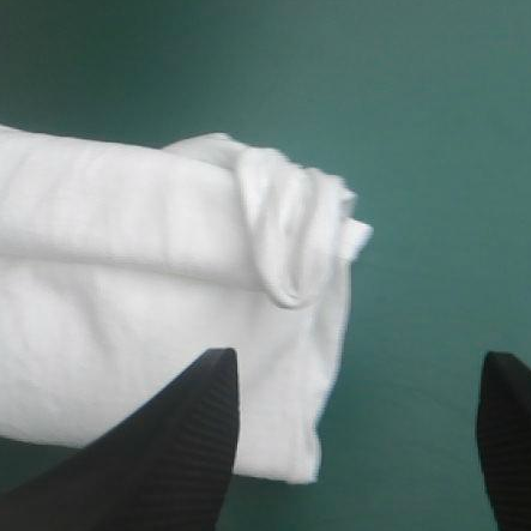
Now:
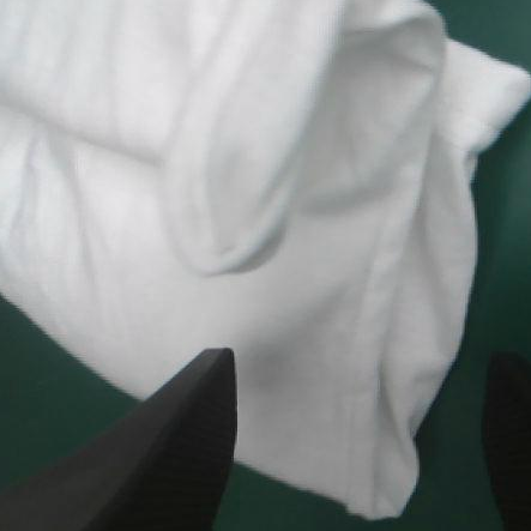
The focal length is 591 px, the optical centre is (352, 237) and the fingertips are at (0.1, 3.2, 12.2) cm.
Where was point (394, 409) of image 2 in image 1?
[307, 414]
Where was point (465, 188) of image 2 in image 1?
[346, 280]
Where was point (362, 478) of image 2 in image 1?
[299, 455]
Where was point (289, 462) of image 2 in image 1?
[255, 453]
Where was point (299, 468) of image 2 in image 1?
[261, 456]
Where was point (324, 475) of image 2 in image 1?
[275, 458]
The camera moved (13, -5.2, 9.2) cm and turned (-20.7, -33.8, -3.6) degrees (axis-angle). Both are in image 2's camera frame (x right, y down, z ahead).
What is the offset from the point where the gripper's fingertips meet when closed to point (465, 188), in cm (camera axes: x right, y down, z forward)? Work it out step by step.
Match in image 1: (346, 280)
Lens distortion: small
Corrected for the turn = (346, 280) rotated by (20.7, 33.8, 3.6) degrees = (757, 54)
Shift in x = 757 - 465 = 292 px
Pixels from centre = 757 - 352 = 405 px
Depth = (focal length · move right - pixels from centre · move ahead) / shift = (591 · 13 - 405 · 9.2) / 292 = (7683 - 3726) / 292 = 3957 / 292 = 13.6 cm
Right of the camera = (x - centre x) · depth / focal length = (465 - 352) · 13.6 / 591 = 2.6 cm
Down from the camera = (y - centre y) · depth / focal length = (188 - 237) · 13.6 / 591 = -1.1 cm
Offset = (right, down, depth) - fingertips = (2.6, -1.1, 13.6) - (0.1, 3.2, 12.2) = (2.5, -4.3, 1.4) cm
Between the fingers? no
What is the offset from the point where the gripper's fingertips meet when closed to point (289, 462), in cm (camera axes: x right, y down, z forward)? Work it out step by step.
Match in image 1: (255, 453)
Lens distortion: small
Corrected for the turn = (255, 453) rotated by (20.7, 33.8, 3.6) degrees = (612, 237)
Shift in x = 612 - 289 = 323 px
Pixels from centre = 612 - 352 = 260 px
Depth = (focal length · move right - pixels from centre · move ahead) / shift = (591 · 13 - 260 · 9.2) / 323 = (7683 - 2392) / 323 = 5291 / 323 = 16.4 cm
Right of the camera = (x - centre x) · depth / focal length = (289 - 352) · 16.4 / 591 = -1.7 cm
Down from the camera = (y - centre y) · depth / focal length = (462 - 237) · 16.4 / 591 = 6.2 cm
Offset = (right, down, depth) - fingertips = (-1.7, 6.2, 16.4) - (0.1, 3.2, 12.2) = (-1.8, 3.0, 4.2) cm
Between the fingers? no
